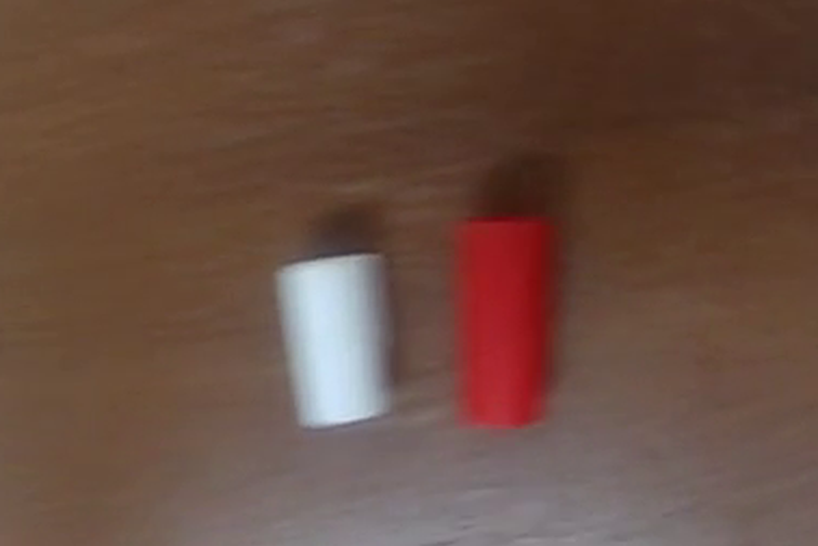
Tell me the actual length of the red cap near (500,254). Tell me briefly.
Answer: Looks like 3.9 centimeters.
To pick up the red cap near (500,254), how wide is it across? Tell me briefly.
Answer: About 1.7 centimeters across.
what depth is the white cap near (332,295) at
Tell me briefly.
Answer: 17.5 centimeters or so.
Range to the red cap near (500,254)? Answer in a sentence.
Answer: I'd estimate 16.5 centimeters.
